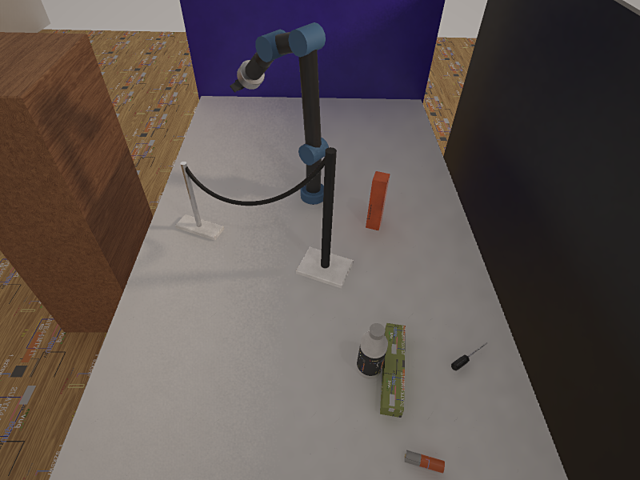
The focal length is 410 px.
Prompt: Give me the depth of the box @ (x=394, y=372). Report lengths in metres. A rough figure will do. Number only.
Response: 0.86

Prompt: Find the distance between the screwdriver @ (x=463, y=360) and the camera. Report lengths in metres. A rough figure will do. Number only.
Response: 0.90

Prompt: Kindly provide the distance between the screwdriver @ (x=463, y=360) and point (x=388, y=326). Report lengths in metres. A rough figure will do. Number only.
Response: 0.18

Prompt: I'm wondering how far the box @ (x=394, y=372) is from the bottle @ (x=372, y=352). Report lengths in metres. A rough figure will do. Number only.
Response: 0.09

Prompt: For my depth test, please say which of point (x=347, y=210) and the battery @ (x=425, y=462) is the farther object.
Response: point (x=347, y=210)

